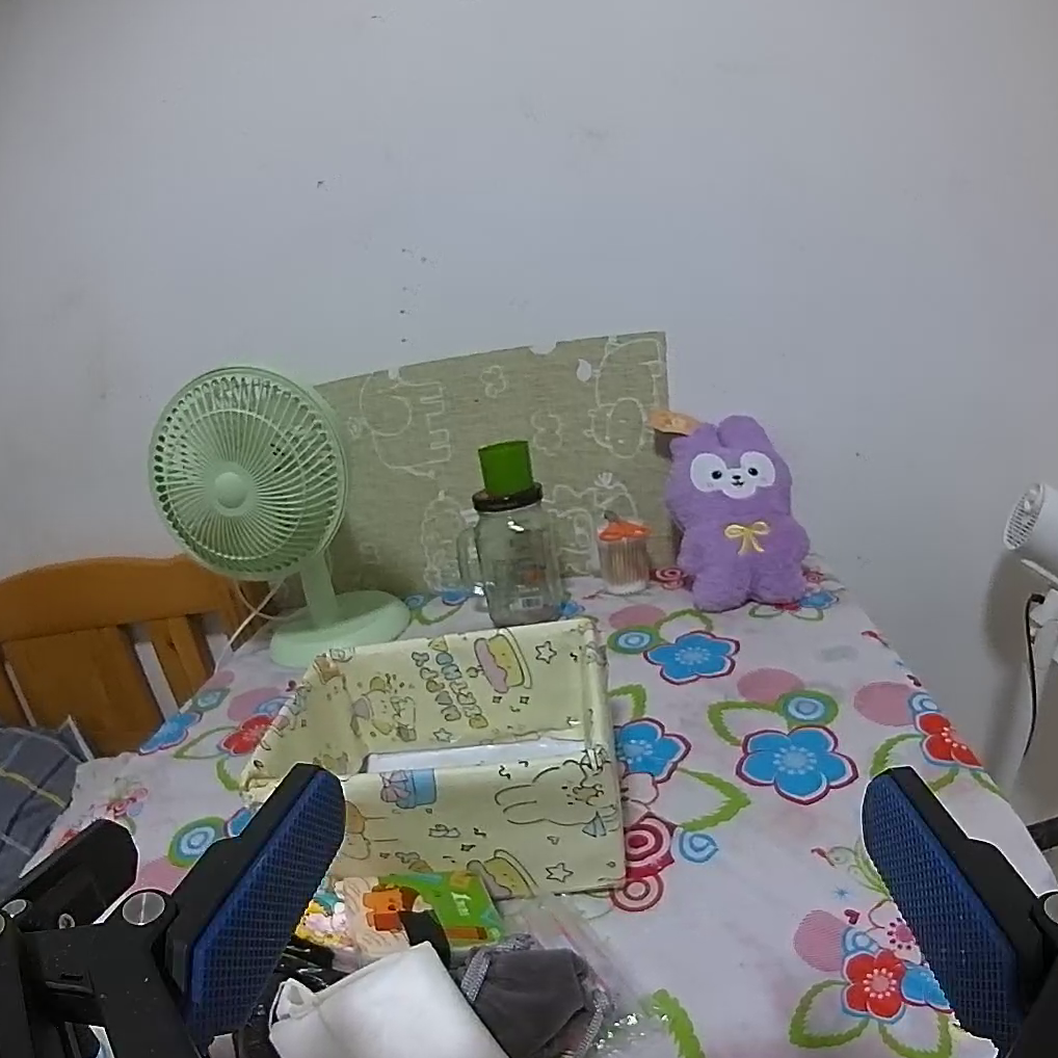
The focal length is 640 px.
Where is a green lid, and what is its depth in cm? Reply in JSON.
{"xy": [505, 461], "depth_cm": 60.9}
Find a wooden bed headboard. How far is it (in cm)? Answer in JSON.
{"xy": [55, 622], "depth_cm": 77.8}
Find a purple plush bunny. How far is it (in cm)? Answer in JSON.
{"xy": [731, 481], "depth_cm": 64.7}
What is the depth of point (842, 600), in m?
0.629
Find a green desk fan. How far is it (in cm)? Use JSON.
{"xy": [245, 448], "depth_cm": 50.5}
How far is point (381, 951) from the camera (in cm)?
23.7
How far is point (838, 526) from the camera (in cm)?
76.5
